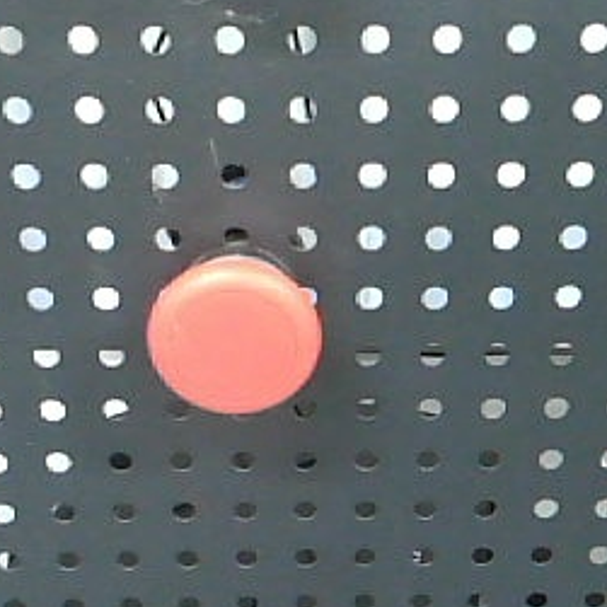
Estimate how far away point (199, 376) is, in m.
0.268
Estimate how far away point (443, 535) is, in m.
0.317
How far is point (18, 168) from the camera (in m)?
0.268
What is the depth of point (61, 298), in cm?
28.3
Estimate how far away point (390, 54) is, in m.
0.259
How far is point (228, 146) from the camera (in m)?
0.268
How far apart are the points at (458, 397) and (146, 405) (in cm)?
7.8
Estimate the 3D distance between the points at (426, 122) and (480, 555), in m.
0.123
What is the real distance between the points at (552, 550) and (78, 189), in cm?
15.7
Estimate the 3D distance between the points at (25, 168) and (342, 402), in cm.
9.6
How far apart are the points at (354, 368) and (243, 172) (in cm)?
5.8
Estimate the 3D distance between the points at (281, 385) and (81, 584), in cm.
9.7
